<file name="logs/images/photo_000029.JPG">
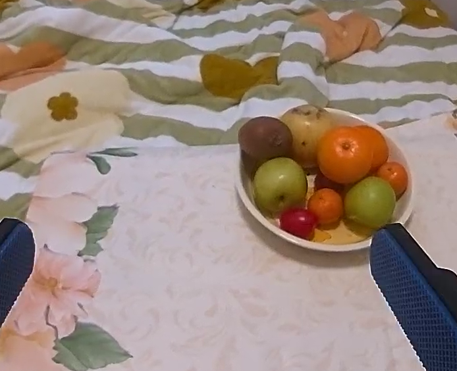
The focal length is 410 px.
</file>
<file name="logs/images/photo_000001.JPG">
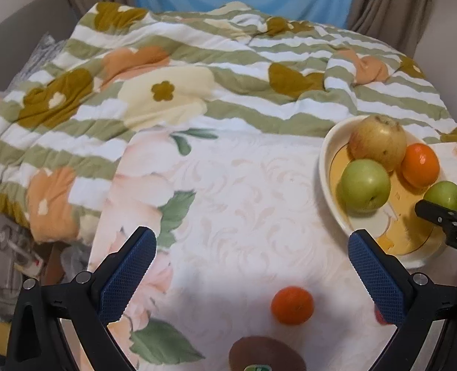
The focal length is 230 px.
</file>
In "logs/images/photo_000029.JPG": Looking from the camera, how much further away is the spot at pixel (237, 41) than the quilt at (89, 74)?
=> 17.4 centimeters
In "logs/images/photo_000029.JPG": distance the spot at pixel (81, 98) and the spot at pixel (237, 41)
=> 42.5 centimeters
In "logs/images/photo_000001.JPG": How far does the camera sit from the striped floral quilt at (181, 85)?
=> 57.2 centimeters
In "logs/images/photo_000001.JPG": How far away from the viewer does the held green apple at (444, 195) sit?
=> 15.3 centimeters
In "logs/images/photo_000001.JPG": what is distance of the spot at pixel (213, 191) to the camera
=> 24.3 centimeters
